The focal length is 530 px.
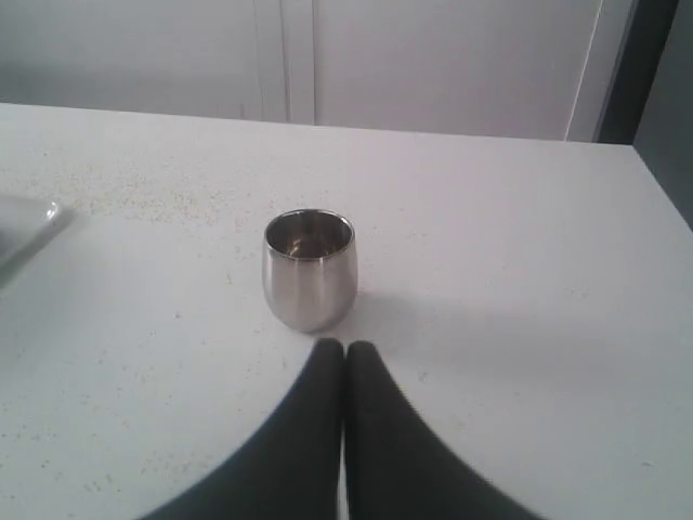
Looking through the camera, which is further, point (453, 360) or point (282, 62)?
point (282, 62)

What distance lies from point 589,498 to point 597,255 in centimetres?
25.5

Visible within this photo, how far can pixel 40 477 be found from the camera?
32.7 cm

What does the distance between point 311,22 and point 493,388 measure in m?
0.885

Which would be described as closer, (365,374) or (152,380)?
(365,374)

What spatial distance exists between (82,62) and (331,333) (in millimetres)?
1041

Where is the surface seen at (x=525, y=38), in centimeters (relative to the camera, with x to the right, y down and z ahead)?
(34.8, -38.1, 103.7)

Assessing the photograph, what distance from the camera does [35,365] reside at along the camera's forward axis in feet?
1.312

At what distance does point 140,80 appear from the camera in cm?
118.0

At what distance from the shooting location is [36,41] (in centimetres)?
116.6

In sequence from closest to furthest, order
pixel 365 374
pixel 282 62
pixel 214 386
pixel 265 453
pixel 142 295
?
pixel 265 453 < pixel 365 374 < pixel 214 386 < pixel 142 295 < pixel 282 62

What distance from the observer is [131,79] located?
46.49 inches

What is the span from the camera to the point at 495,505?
0.063m

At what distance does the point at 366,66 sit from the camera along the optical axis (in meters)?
1.108

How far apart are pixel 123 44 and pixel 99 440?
100.5cm

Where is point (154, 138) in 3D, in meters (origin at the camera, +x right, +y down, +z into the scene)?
(-0.260, -0.134, 0.731)

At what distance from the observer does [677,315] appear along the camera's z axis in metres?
0.438

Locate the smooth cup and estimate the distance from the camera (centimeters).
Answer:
[309,269], 38.6 centimeters
